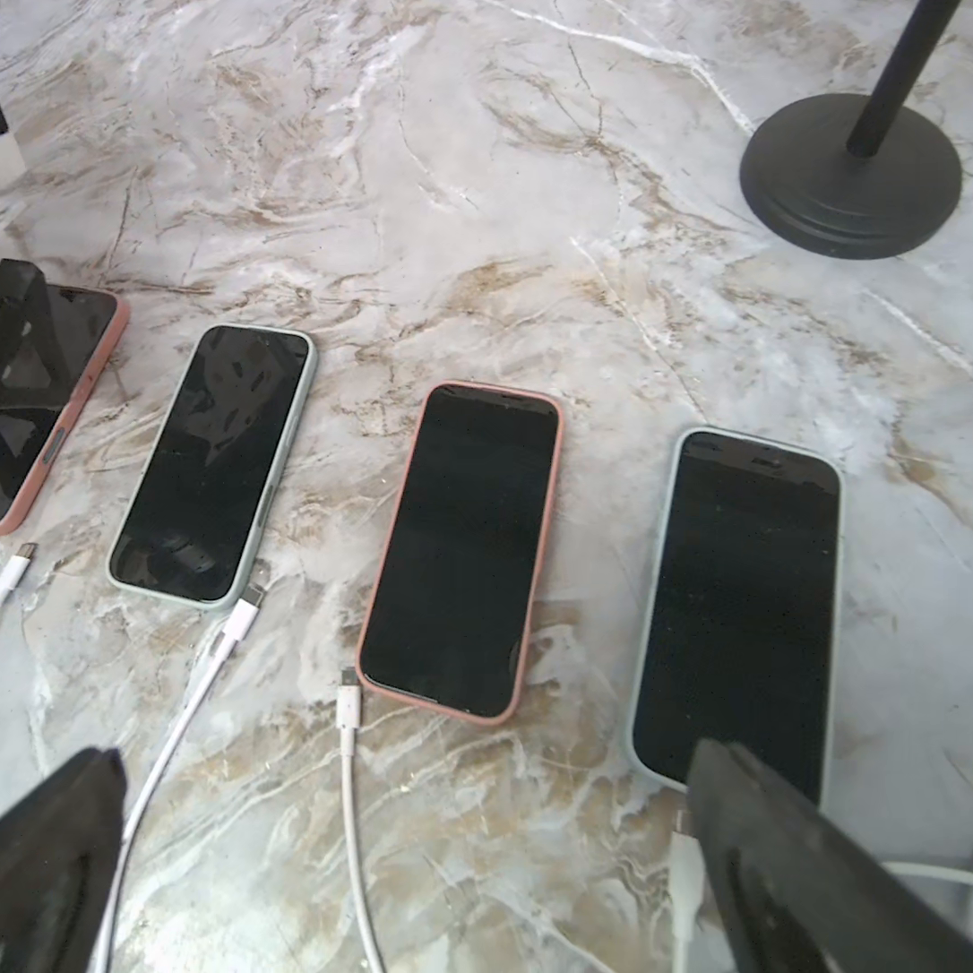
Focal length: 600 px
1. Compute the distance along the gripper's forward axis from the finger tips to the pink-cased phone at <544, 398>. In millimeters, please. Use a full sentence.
Along the gripper's pointing direction, the pink-cased phone at <544, 398> lies ahead of the fingertips by 224 mm.
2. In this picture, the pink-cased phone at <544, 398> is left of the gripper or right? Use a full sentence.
Compared with the jaws, the pink-cased phone at <544, 398> is off to the right.
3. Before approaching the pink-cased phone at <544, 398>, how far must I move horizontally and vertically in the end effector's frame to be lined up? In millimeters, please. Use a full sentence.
To center the pink-cased phone at <544, 398> on the tool axis, the gripper moves 64 mm to the right and 36 mm down.
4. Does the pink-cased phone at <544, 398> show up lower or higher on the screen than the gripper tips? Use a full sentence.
The pink-cased phone at <544, 398> is higher in the photo.
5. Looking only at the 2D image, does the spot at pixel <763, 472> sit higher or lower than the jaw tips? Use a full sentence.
The spot at pixel <763, 472> is higher in the 2D image.
